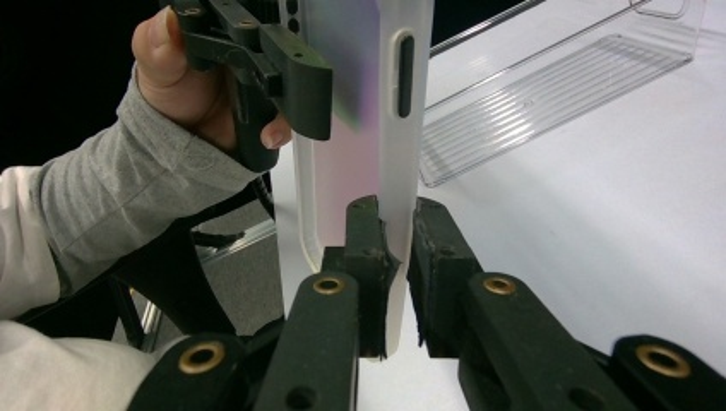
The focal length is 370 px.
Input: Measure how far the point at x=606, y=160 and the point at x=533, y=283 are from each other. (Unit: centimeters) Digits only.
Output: 11.9
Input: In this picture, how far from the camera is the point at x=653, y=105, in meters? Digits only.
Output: 0.292
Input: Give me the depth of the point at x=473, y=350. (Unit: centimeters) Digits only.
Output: 7.2
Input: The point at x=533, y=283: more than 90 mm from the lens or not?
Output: Yes.
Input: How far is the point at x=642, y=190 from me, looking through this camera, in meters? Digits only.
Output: 0.242
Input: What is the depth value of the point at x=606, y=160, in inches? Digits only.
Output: 10.7
